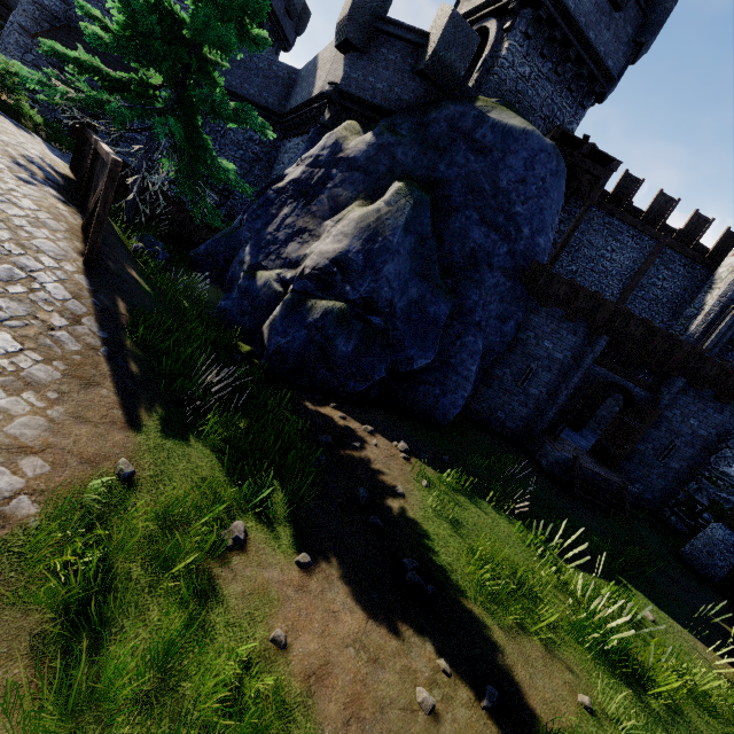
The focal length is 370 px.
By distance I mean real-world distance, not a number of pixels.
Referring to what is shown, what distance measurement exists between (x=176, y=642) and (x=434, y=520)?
14.4ft

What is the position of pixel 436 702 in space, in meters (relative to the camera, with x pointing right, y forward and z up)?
(0.73, 3.87, -3.54)

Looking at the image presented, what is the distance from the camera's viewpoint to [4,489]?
3379mm

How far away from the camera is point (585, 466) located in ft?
39.1

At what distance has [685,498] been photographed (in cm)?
1347

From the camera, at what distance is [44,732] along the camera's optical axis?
230 centimetres

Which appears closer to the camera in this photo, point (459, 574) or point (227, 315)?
point (459, 574)

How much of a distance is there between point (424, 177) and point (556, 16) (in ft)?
27.4

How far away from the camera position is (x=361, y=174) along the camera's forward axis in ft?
37.5

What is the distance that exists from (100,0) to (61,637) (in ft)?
104

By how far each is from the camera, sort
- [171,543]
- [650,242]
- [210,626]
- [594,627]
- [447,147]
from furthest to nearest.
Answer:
[650,242] > [447,147] > [594,627] > [171,543] > [210,626]

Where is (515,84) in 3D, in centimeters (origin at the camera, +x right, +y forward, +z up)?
(571, 1411, 1087)

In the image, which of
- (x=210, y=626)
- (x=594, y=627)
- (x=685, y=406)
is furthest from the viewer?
(x=685, y=406)

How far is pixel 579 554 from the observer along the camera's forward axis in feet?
26.2

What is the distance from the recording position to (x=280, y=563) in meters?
4.48

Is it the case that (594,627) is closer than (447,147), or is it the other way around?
(594,627)

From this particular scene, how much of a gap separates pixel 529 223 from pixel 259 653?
13.1 m

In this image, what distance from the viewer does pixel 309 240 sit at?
36.1 ft

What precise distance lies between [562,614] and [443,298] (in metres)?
7.87

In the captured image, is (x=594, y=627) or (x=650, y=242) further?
(x=650, y=242)

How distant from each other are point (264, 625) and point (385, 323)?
7400mm

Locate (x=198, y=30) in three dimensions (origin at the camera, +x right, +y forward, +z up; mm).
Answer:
(-4206, 9188, 8427)

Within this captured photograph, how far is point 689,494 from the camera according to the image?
1338 cm
